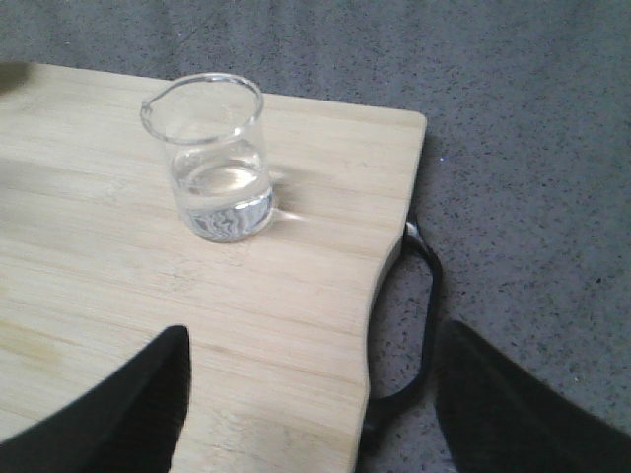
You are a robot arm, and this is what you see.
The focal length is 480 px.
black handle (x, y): [432, 320]
